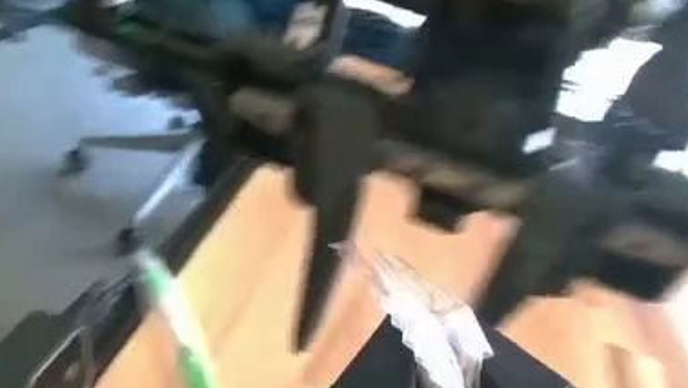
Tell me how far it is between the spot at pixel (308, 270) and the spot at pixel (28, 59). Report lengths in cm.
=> ~245.2 cm
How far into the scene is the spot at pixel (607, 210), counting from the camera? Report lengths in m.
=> ~0.176 m
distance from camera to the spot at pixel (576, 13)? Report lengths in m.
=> ~0.170 m
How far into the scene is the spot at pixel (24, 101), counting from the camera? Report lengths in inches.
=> ~79.4 in
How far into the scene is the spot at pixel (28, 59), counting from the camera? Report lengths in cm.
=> ~227.6 cm
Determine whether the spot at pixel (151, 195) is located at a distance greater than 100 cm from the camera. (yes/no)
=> Yes
